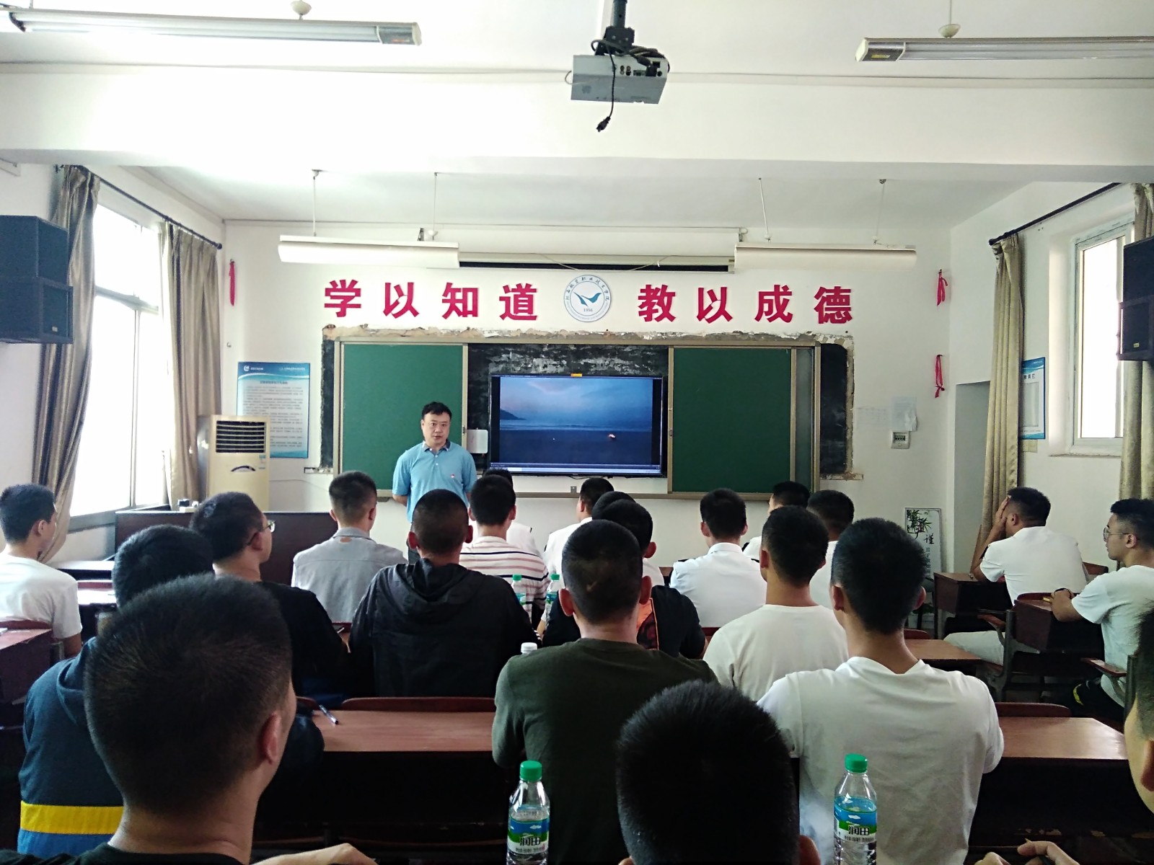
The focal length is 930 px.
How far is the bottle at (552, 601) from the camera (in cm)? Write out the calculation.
Edge pixels: (555, 571), (548, 625)
True size ≈ 19.5 cm
Apparent size = √((555 − 548)² + (625 − 571)²) = 54 px
Distance = focal length × true size ÷ apparent size = 930 × 19.5 ÷ 54 = 335.8 cm
